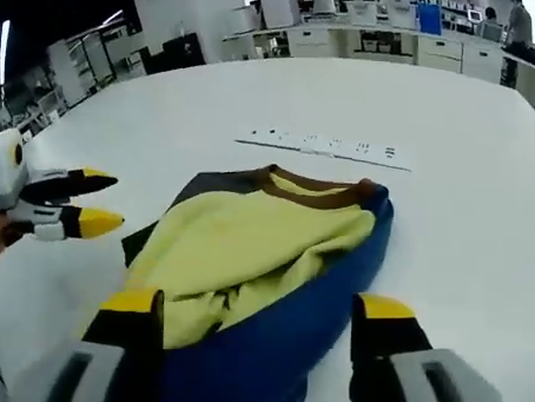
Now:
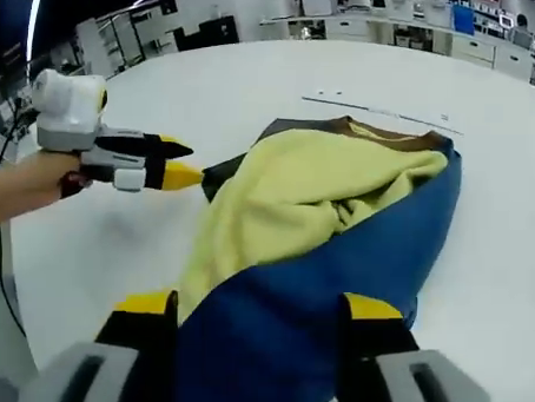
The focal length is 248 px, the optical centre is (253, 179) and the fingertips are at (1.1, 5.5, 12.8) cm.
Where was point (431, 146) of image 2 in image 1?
[361, 200]
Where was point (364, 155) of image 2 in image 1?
[278, 221]
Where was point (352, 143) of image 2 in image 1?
[268, 205]
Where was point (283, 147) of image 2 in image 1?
[191, 218]
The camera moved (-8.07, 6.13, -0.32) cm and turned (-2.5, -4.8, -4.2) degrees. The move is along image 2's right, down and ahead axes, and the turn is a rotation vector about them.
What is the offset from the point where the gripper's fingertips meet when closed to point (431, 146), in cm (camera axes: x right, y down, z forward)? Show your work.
In image 1: (361, 200)
Lens distortion: too large to triangulate
Depth by eye: about 24.2 cm
Right of the camera: about 21.6 cm
Down from the camera: about -4.0 cm
From the fingertips = (right, down, depth) - fingertips = (21.6, -4.0, 24.2) - (1.1, 5.5, 12.8) = (20.5, -9.5, 11.4) cm
Would closing now pinch that exact spot? no
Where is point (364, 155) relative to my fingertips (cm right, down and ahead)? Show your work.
In image 1: (278, 221)
Lens distortion: too large to triangulate
Depth by eye: about 25.9 cm
Right of the camera: about 12.6 cm
Down from the camera: about -2.8 cm
From the fingertips = (right, down, depth) - fingertips = (12.6, -2.8, 25.9) - (1.1, 5.5, 12.8) = (11.5, -8.3, 13.1) cm
Would closing now pinch that exact spot? no
